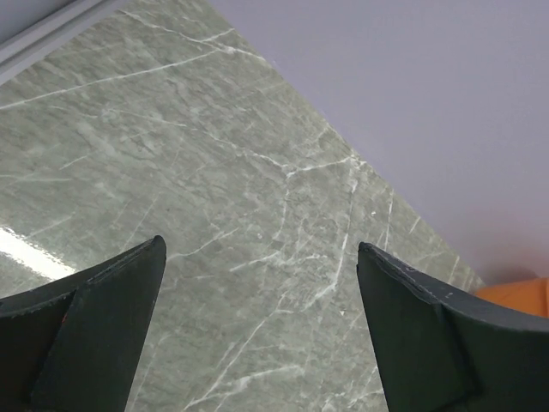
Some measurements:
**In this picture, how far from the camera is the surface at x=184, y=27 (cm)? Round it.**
48

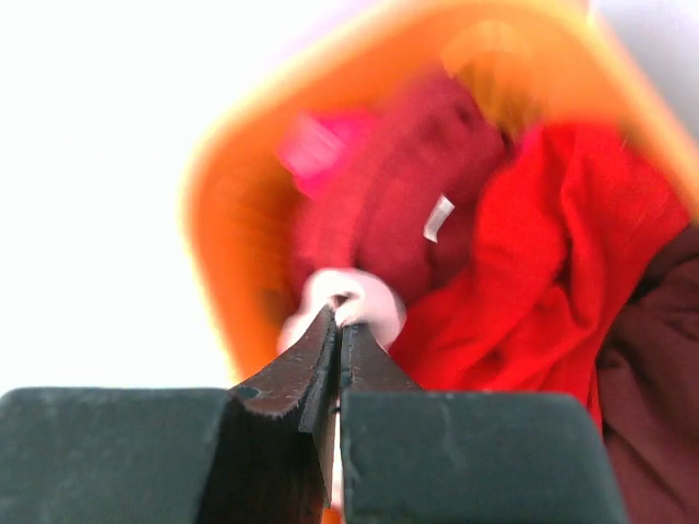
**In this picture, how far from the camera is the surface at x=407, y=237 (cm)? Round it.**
27

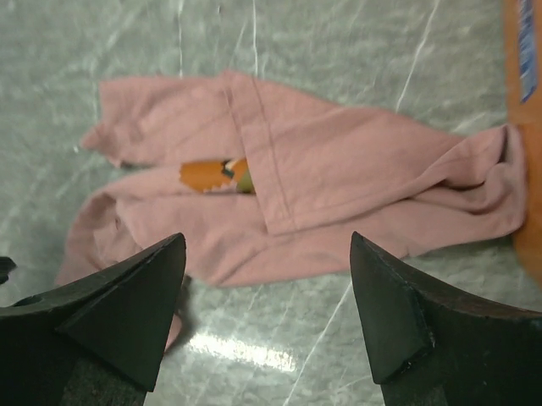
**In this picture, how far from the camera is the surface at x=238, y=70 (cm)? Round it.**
39

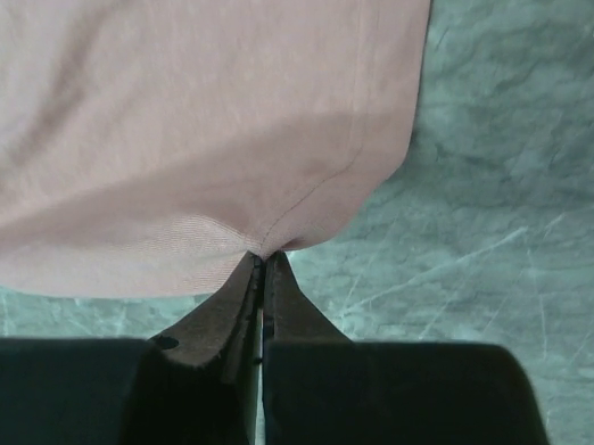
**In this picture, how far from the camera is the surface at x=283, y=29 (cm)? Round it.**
18

